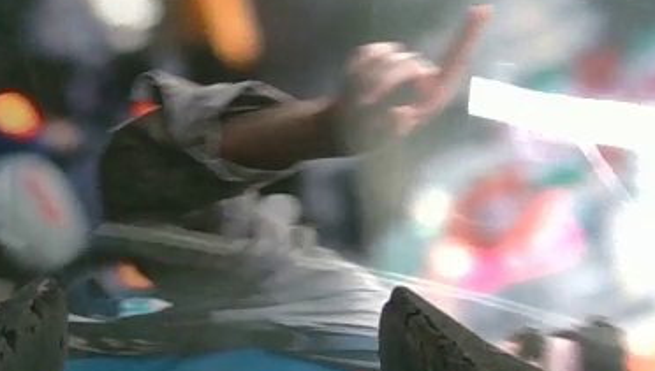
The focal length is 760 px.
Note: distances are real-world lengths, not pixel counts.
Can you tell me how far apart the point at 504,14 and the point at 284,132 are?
1.78 inches

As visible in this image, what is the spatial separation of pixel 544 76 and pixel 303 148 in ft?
0.16

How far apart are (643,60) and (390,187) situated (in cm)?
5.3

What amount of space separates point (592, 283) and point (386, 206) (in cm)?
5.2

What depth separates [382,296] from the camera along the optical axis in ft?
0.55

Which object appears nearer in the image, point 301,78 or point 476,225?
point 301,78

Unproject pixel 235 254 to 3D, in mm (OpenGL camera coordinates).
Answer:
(-19, -14, -156)

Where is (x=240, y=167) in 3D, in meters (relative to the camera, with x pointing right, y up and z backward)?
(-0.017, 0.003, -0.148)

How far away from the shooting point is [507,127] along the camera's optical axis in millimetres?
154

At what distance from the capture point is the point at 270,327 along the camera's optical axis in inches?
6.53

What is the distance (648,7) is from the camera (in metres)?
0.15

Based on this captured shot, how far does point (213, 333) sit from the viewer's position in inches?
6.46

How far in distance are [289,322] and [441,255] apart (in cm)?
3.5

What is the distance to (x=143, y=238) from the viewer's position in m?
0.15

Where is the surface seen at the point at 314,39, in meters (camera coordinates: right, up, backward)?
(-0.003, 0.026, -0.139)

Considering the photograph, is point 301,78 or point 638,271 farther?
point 638,271

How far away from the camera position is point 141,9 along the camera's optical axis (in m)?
0.13

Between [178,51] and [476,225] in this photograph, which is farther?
[476,225]

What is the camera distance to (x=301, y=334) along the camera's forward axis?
0.552 feet

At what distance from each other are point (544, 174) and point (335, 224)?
0.142 ft

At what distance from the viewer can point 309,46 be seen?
0.14m
